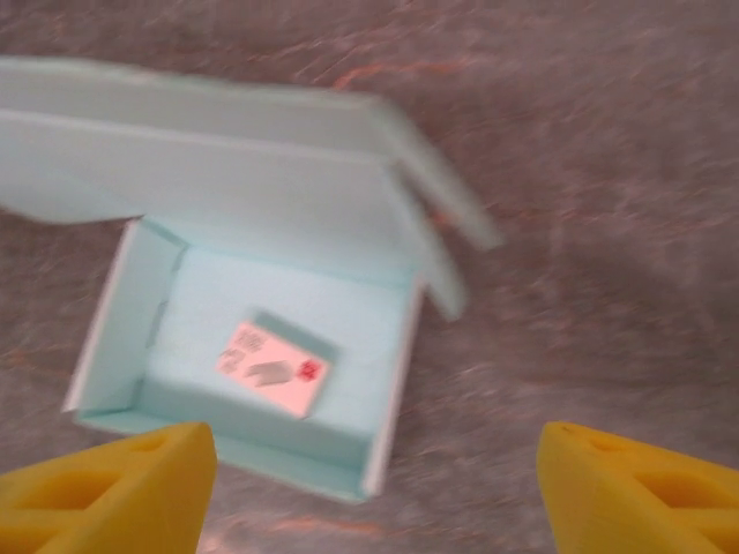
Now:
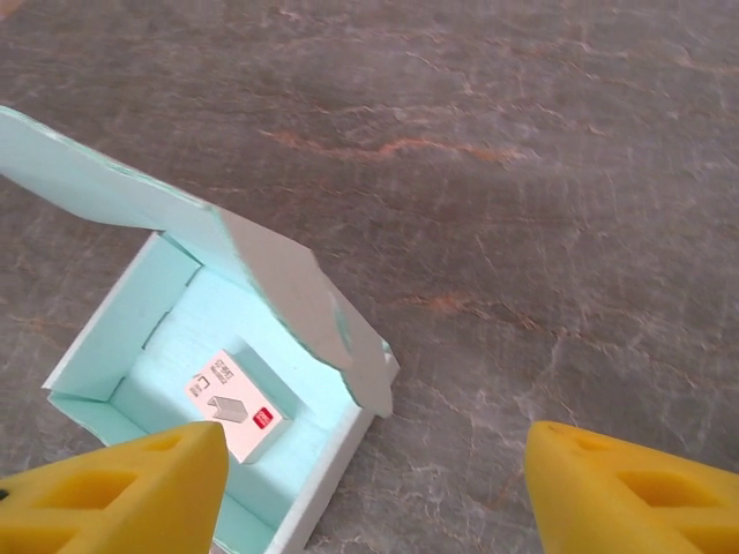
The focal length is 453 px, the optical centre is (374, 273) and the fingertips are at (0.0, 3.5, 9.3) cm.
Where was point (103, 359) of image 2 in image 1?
[115, 367]
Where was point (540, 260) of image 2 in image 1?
[521, 155]
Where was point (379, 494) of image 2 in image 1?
[436, 404]
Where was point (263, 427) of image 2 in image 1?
[312, 379]
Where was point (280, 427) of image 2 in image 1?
[326, 375]
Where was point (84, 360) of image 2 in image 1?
[99, 372]
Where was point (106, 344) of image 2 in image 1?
[114, 351]
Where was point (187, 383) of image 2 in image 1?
[216, 363]
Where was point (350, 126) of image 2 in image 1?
[294, 67]
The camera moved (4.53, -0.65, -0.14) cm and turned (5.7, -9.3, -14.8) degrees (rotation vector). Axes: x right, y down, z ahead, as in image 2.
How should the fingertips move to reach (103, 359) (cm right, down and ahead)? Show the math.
Same point in image 1: (115, 367)
Lens distortion: small
Corrected for the turn = (115, 367) rotated by (-5.7, 9.3, 14.8) degrees = (181, 349)
Disparity in x = 181 − 103 = 78 px
Pixels from centre = 181 − 374 = -193 px
Depth = (focal length × move right − pixels from centre × move ahead) / disparity = (453 × 4.53 − (-193) × (-0.14)) / 78 = (2052.09 − 27.02) / 78 = 2025.07 / 78 = 26.0 cm
Right of the camera ≈ -15.8 cm
Down from the camera ≈ 5.0 cm
Offset = (right, down, depth) − fingertips = (-15.8, 5.0, 26.0) − (0.0, 3.5, 9.3) = (-15.8, 1.5, 16.7) cm
If I closed now, would that point be between the fingertips? no
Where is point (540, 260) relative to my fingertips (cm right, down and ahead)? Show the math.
Same point in image 1: (521, 155)
Lens distortion: small
Corrected for the turn = (521, 155) rotated by (-5.7, 9.3, 14.8) degrees = (625, 248)
Disparity in x = 625 − 540 = 85 px
Pixels from centre = 625 − 374 = 251 px
Depth = (focal length × move right − pixels from centre × move ahead) / disparity = (453 × 4.53 − 251 × (-0.14)) / 85 = (2052.09 − (-35.14)) / 85 = 2087.23 / 85 = 24.6 cm
Right of the camera = (x − centre x) × depth / focal length = (540 − 374) × 24.6 / 453 = 9.0 cm
Down from the camera = (y − centre y) × depth / focal length = (260 − 273) × 24.6 / 453 = -0.7 cm
Offset = (right, down, depth) − fingertips = (9.0, -0.7, 24.6) − (0.0, 3.5, 9.3) = (9.0, -4.2, 15.3) cm
If I closed now, would that point be between the fingertips? no
